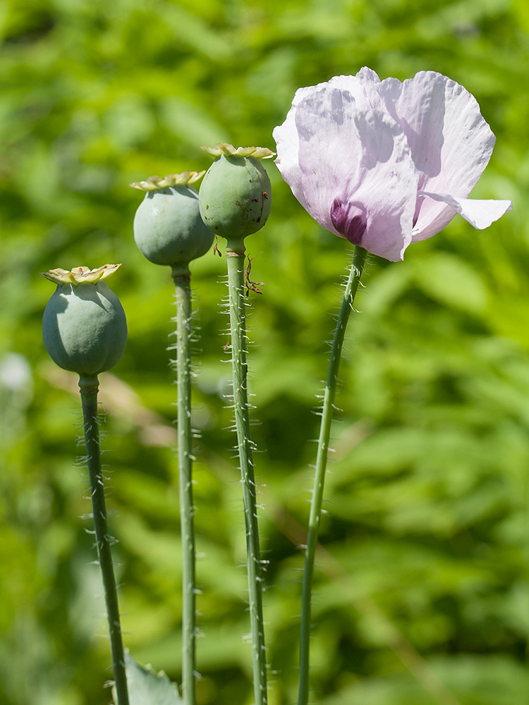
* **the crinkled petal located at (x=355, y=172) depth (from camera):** 43 cm
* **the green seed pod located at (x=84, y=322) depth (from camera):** 41 cm
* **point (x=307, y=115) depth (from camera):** 41 cm
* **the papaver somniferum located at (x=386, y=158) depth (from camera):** 41 cm
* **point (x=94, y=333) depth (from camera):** 41 cm
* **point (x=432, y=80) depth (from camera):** 43 cm
